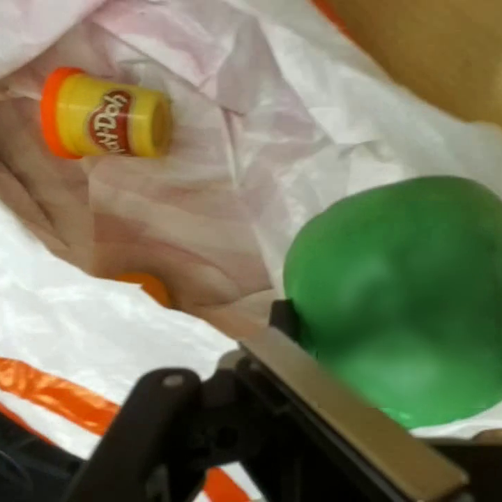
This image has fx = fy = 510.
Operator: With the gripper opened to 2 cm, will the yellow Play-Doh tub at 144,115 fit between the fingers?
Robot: no
